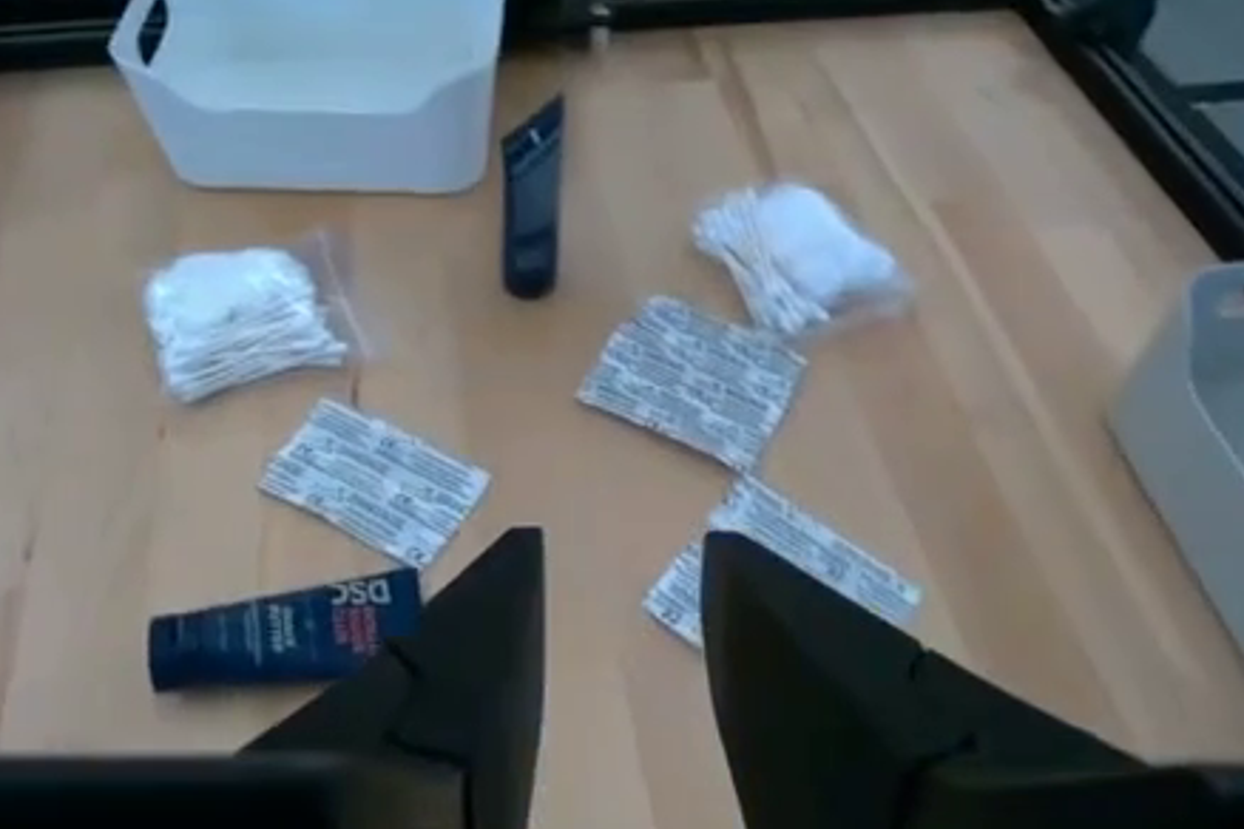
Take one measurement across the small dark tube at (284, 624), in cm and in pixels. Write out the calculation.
Real size: about 3.3 cm
Edges: (278, 593), (295, 680)
Size in pixels = sqrt((295 - 278)^2 + (680 - 593)^2) = 89 px
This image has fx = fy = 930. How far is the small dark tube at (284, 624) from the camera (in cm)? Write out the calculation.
Depth = focal length * real size / size in pixels = 930 * 3.3 / 89 = 34.5 cm
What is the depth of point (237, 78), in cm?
56.9
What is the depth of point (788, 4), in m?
0.635
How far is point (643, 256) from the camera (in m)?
0.500
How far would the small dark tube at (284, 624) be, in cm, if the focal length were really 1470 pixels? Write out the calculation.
Depth = focal length * real size / size in pixels = 1470 * 3.3 / 89 = 54.5 cm
